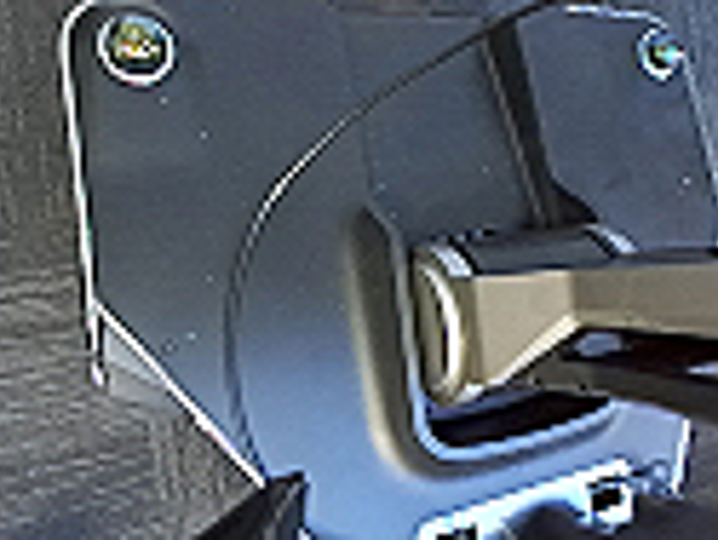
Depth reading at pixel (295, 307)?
40.9 cm
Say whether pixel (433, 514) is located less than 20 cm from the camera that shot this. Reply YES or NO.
NO
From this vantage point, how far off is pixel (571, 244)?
40.9 cm
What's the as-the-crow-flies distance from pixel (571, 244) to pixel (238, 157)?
27.5 cm
